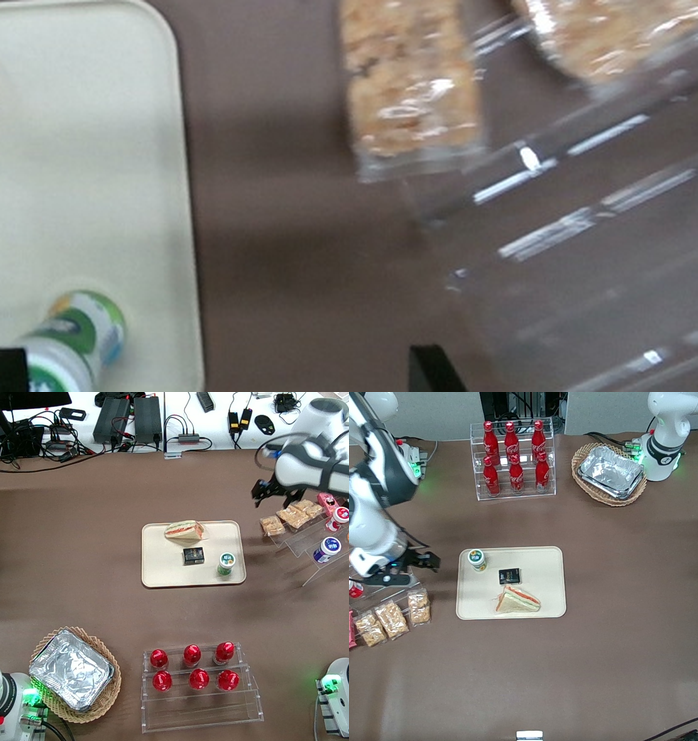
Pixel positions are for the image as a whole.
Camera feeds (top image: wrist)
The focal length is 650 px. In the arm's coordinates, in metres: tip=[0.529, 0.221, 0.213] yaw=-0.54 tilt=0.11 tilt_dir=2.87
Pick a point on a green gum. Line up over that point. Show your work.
Green gum: at (70, 372)
Going straight down, the gripper lands at: (293, 158)
Gap right in the picture ≈ -0.109 m
Gap up in the picture ≈ -0.094 m
Picture right, in the arm's axes = (cos(yaw), sin(yaw)) = (cos(-0.54), sin(-0.54)) = (0.858, -0.514)
Picture up, in the arm's axes = (-sin(yaw), cos(yaw)) = (0.514, 0.858)
Move = gap right × picture right + gap up × picture up = -0.109 × (0.858, -0.514) + (-0.094) × (0.514, 0.858) = (-0.142, -0.025) m
Target = tip + move = (0.529, 0.221) + (-0.142, -0.025) = (0.387, 0.196) m
Distance to move = √((-0.142)² + (-0.025)²) = 0.144 m
Lined up already (within 0.02 m)? 0.144 ≥ 0.02, so no
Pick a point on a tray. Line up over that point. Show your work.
Tray: at (142, 163)
Going straight down, the gripper lands at: (293, 158)
Gap right in the picture ≈ -0.090 m
Gap up in the picture ≈ -0.003 m
Picture right, in the arm's axes = (cos(yaw), sin(yaw)) = (cos(-0.54), sin(-0.54)) = (0.858, -0.514)
Picture up, in the arm's axes = (-sin(yaw), cos(yaw)) = (0.514, 0.858)
Move = gap right × picture right + gap up × picture up = -0.090 × (0.858, -0.514) + (-0.003) × (0.514, 0.858) = (-0.079, 0.044) m
Target = tip + move = (0.529, 0.221) + (-0.079, 0.044) = (0.450, 0.265) m
Distance to move = √((-0.079)² + 0.044²) = 0.090 m
Lined up already (within 0.02 m)? 0.090 ≥ 0.02, so no
